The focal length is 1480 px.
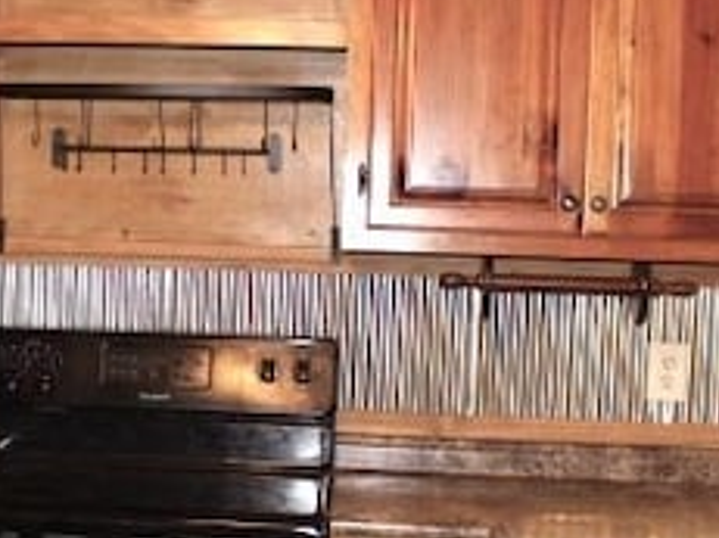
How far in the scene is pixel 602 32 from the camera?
285 cm

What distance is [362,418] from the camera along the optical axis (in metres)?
3.15

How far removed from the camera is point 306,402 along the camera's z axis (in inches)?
120

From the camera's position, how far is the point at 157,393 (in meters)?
3.03

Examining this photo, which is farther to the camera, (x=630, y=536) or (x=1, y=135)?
(x=1, y=135)

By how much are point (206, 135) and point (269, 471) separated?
0.73m

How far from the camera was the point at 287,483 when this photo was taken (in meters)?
2.87

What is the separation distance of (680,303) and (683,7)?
64cm

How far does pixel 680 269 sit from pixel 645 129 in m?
0.43

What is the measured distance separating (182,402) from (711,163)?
112 cm

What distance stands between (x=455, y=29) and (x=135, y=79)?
0.70 meters

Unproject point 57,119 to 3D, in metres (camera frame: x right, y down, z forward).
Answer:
(-0.65, -0.32, 3.15)

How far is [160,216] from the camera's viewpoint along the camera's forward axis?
3157 millimetres

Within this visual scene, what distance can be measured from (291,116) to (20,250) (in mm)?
643

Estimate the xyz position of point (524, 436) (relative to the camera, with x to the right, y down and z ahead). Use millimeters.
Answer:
(339, 353, 3169)

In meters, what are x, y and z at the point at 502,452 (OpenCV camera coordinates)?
(0.29, 0.39, 3.17)

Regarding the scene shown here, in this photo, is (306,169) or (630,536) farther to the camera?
(306,169)

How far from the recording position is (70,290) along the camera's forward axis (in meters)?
3.14

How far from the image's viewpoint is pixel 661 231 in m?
2.87

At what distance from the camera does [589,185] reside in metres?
2.86
